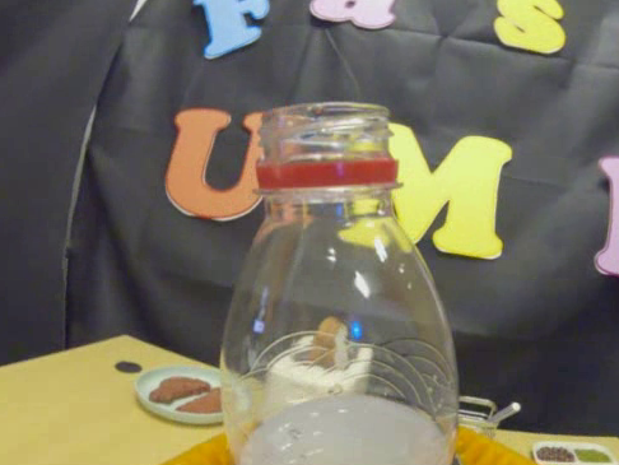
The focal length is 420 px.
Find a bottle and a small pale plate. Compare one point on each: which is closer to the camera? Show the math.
Bottle: pixel (336, 343), depth ≈ 8.9 cm
Small pale plate: pixel (156, 375), depth ≈ 66.5 cm
Compare the depths: 8.9 < 66.5
Closer to the camera: bottle
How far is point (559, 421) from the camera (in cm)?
74.6
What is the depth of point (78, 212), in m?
1.01
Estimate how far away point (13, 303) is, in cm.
85.3
